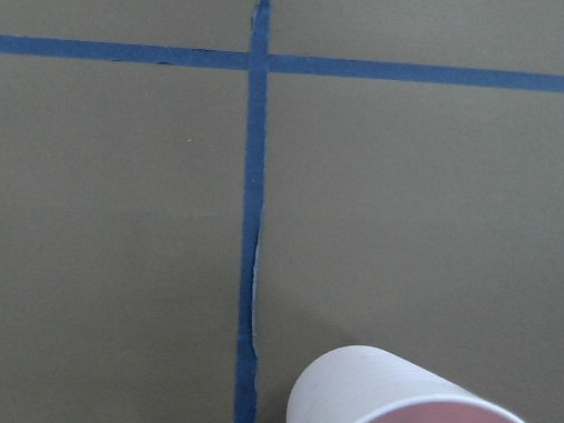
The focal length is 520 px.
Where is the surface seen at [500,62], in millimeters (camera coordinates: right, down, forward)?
(119, -81, 290)

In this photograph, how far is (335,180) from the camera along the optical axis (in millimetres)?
269

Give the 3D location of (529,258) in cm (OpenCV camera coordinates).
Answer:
(13.0, 2.5, 27.7)

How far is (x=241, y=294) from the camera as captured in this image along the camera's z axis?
25.5 centimetres

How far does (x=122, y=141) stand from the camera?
260 mm

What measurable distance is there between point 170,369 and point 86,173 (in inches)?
4.17

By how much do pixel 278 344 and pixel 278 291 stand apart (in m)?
0.026

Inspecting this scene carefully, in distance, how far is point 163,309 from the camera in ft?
0.821

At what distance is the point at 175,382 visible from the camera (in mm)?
247

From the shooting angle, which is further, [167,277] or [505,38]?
[505,38]

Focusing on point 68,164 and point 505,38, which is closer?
point 68,164

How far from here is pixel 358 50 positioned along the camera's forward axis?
281mm

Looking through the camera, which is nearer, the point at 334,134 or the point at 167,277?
the point at 167,277

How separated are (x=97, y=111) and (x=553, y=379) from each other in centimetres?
27.1

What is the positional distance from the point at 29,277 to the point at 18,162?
58 mm

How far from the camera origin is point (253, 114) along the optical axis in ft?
0.888

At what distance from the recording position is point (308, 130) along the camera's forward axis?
273 millimetres

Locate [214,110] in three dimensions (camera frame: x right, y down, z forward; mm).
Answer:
(-35, -52, 268)

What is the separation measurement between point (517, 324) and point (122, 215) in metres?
0.209

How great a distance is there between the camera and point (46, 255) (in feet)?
0.814

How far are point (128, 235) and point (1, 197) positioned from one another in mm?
65
